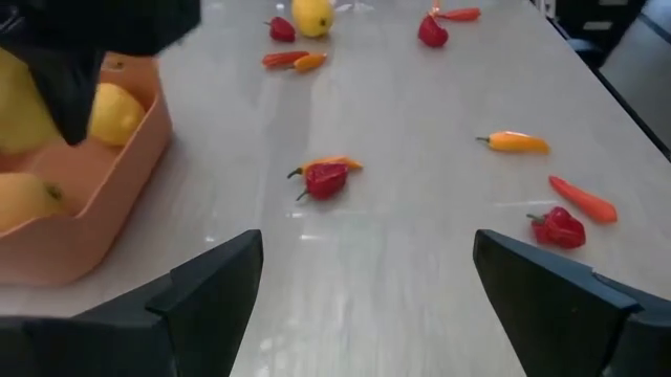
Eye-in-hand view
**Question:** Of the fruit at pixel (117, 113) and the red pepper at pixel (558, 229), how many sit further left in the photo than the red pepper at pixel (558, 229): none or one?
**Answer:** one

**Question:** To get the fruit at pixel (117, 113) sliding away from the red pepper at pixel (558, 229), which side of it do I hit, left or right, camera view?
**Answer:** right

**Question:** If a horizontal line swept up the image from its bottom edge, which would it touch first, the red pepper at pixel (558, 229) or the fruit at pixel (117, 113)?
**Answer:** the red pepper

